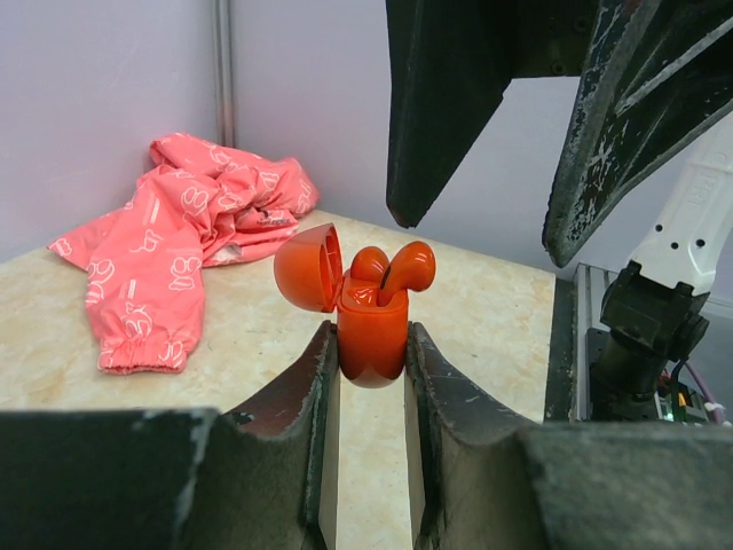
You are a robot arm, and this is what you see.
[INFO] camera-nearest of the spot at (275, 114) and the spot at (616, 232): spot at (616, 232)
[INFO] more distant: the spot at (432, 393) or the spot at (641, 226): spot at (641, 226)
[INFO] nearer of the spot at (482, 461) and the spot at (233, 308): spot at (482, 461)
[INFO] viewer distance to the spot at (38, 297) (centimeters): 54
